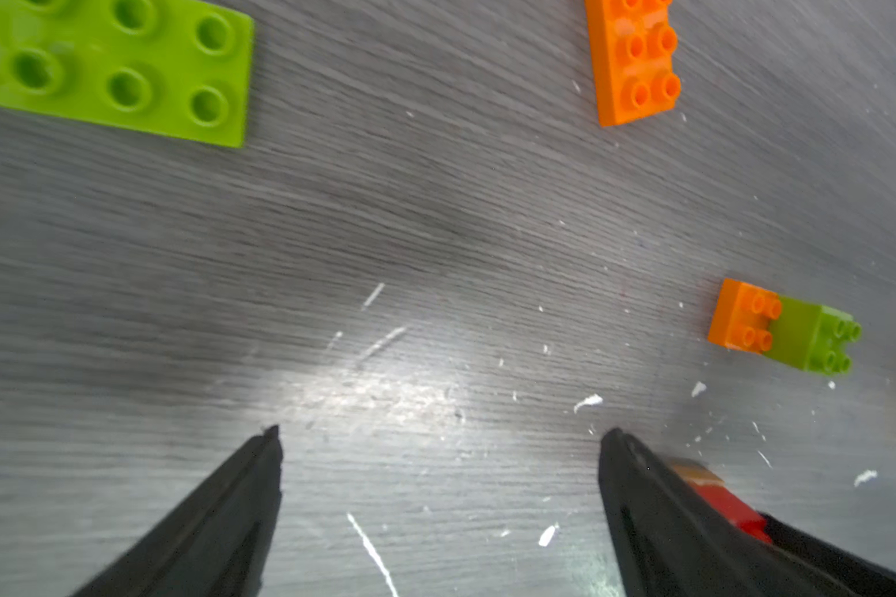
(1) What two moves in the plane at right angles to the fingers would put the TCP in line with the orange oblong brick at 632,21 in inches? Answer in a sentence.
Solution: It needs 2.9 in right and 3.6 in up.
(2) Distance the end effector must still advance to draw level with the lime green plate at 68,32 in inches? Tell me briefly.
Solution: About 1.2 in along the axis.
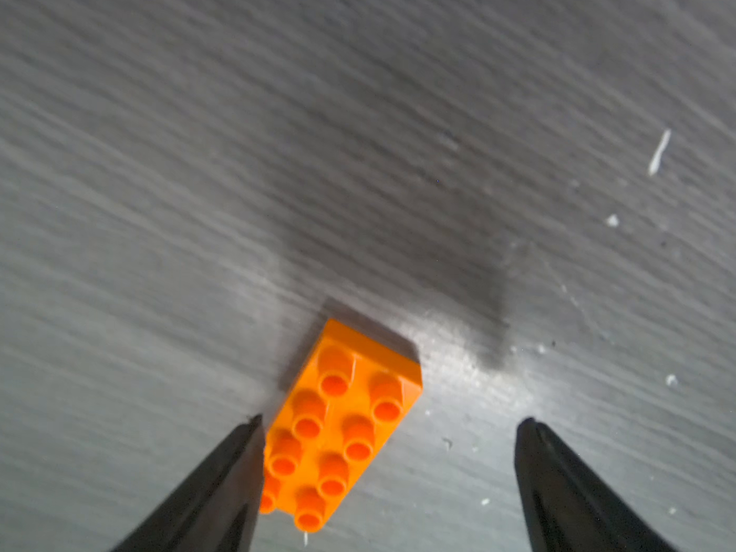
(3) What two moves in the plane at right angles to the fingers would put the TCP in line with the orange oblong brick at 341,424 in inches? Answer in a sentence.
Solution: It needs 0.5 in left and 0.0 in up.
(4) Distance the end effector must still advance to draw level with the orange oblong brick at 341,424 in inches? Tell me briefly.
Solution: About 0.2 in along the axis.
